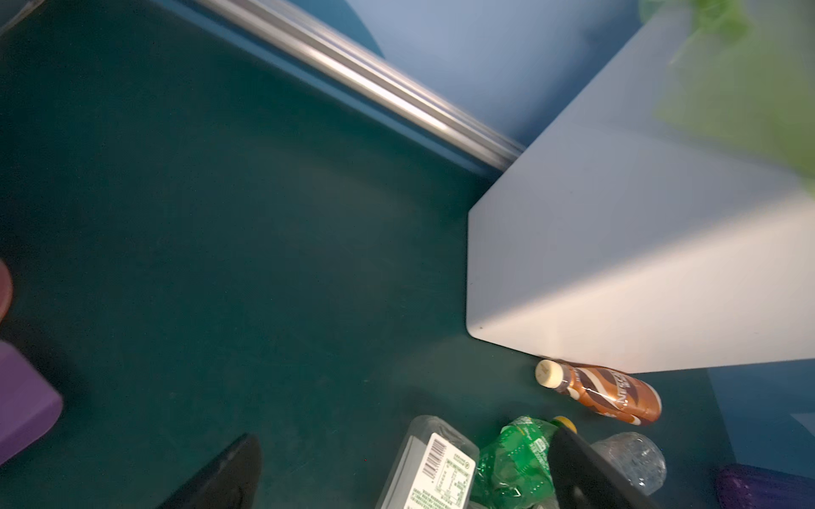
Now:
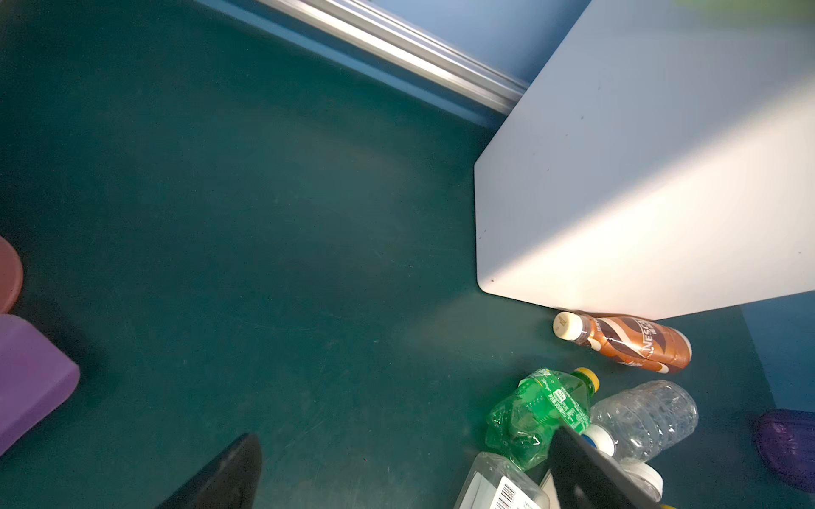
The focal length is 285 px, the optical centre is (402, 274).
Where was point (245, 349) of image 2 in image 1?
[235, 384]
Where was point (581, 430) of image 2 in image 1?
hidden
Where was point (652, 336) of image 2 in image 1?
[626, 389]
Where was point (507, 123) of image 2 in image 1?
[502, 179]
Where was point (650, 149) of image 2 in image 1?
[629, 233]
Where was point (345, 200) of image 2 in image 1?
[345, 237]
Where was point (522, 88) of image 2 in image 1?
[518, 150]
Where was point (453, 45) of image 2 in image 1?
[456, 104]
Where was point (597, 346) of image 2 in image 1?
[576, 396]
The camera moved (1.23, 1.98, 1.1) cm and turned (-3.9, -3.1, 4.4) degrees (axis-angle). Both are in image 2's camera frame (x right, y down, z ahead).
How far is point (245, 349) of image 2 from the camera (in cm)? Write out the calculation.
In image 1: (235, 384)
Lens distortion: small, but non-square pixels can throw off triangulation
Depth by eye ~ 24.3 cm
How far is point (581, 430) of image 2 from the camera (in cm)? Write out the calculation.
In image 1: hidden, so can't triangulate
Depth by eye ~ 28.2 cm
